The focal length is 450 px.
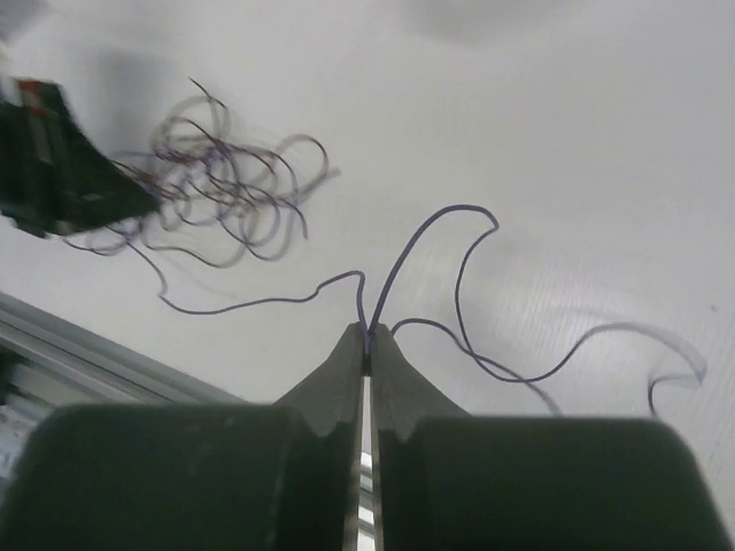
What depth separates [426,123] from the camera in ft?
1.11

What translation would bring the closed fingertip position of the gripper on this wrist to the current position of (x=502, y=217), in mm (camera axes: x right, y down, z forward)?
(98, -61, 175)

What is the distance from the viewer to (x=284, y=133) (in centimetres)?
36.6

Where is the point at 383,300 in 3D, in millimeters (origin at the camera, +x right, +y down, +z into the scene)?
(9, 18, 343)

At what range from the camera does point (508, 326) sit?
1.056ft

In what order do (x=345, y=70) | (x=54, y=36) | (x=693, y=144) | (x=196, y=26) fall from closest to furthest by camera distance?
(x=693, y=144) → (x=345, y=70) → (x=196, y=26) → (x=54, y=36)

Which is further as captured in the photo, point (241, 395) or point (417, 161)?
point (241, 395)

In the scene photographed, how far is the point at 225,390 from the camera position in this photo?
372 mm

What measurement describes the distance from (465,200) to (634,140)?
12.0 cm

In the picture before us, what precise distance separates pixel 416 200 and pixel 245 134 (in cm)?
15.7

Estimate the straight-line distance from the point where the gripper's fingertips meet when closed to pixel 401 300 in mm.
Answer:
192

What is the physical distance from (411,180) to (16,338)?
1.333 ft

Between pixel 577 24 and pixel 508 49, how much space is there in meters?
0.05

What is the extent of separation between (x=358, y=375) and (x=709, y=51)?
346mm

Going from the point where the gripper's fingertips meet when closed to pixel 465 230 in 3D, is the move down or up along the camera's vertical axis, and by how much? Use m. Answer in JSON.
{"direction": "up", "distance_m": 0.052}

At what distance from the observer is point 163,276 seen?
0.39 meters

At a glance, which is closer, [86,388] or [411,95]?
[411,95]

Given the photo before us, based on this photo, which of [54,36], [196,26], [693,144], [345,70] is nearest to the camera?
[693,144]

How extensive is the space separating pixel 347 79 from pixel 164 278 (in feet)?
0.75

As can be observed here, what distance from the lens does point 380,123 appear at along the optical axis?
348 mm

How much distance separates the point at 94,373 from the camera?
40.2cm

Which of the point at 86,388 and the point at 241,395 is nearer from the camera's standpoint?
the point at 241,395

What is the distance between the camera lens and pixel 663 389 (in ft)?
0.97

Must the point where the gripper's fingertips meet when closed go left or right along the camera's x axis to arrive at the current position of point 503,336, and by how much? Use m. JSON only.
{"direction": "right", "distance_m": 0.098}

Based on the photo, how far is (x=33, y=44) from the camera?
16.66 inches

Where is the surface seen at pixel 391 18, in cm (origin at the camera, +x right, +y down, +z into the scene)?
(1.6, -20.2, 34.7)

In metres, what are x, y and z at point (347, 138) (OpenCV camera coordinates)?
(-0.019, -0.110, 0.354)
